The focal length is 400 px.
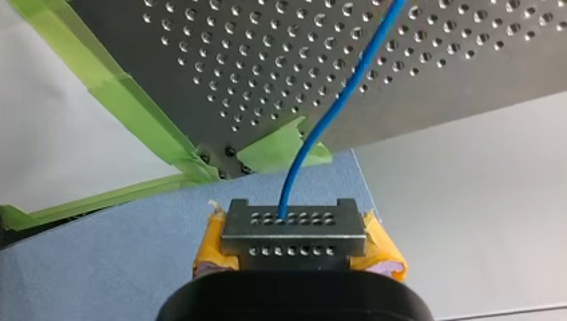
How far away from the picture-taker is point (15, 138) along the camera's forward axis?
408 millimetres

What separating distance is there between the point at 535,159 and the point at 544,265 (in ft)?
0.849

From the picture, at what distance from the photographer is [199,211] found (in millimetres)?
501

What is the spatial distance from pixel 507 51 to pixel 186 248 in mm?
437

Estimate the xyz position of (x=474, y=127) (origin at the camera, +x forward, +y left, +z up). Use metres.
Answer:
(0.434, -0.203, 0.047)

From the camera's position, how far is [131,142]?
0.401m

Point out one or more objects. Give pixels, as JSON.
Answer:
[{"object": "blue cable", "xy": [292, 178]}]

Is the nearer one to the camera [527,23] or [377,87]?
[527,23]

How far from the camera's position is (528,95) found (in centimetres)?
33.5

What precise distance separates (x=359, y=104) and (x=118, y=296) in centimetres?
44.3

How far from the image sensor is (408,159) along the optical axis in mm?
509

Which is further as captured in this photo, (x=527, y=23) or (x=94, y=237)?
(x=94, y=237)

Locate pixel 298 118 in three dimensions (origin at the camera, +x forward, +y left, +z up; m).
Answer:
(0.364, -0.012, 0.048)

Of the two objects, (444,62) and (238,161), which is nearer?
(444,62)

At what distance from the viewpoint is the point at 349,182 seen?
46.2 cm

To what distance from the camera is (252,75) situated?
32.7 cm

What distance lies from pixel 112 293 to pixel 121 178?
0.211 metres

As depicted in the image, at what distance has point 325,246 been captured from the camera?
11.4cm
